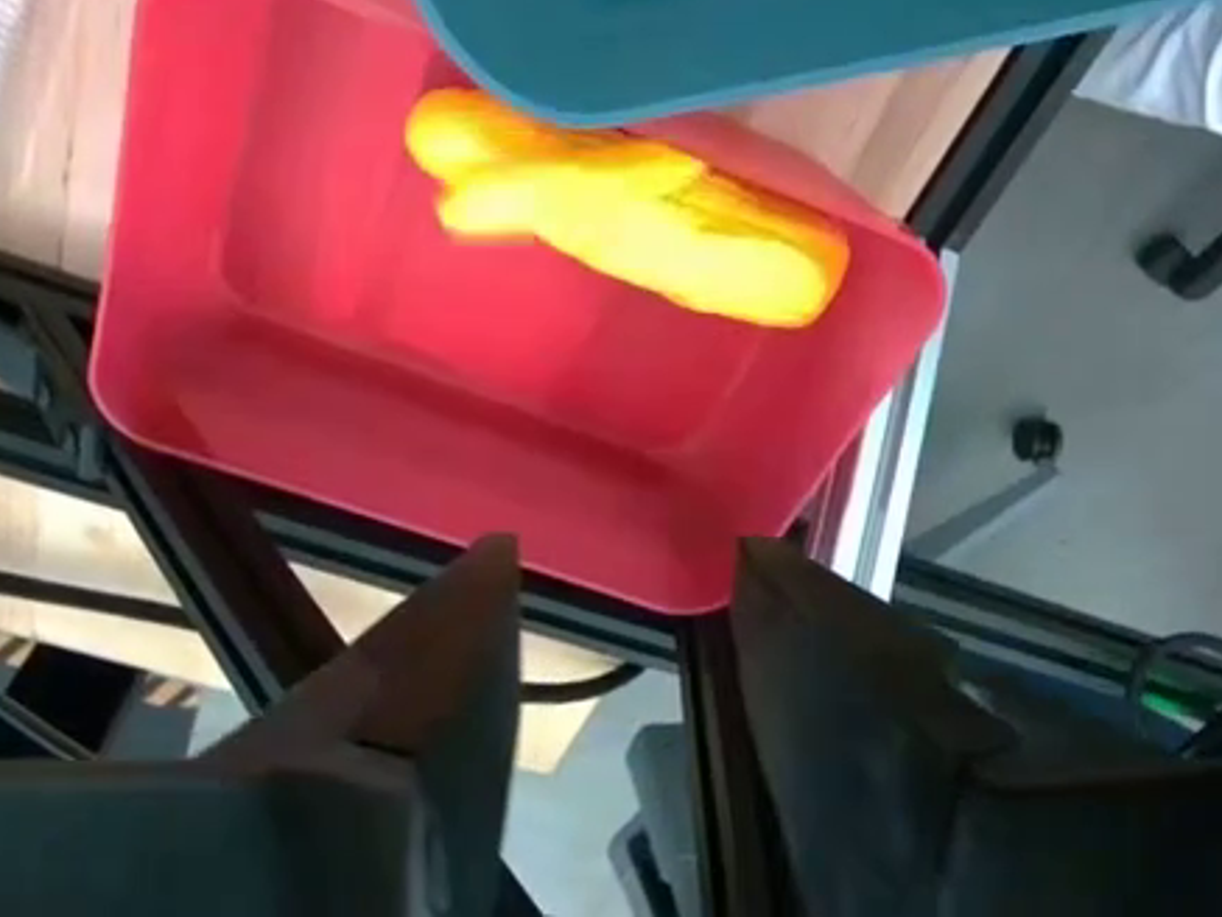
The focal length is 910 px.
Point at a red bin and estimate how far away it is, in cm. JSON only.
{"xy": [476, 390], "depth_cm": 31.4}
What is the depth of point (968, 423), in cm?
132.9
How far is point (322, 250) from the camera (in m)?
0.28
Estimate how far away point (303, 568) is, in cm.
30.0
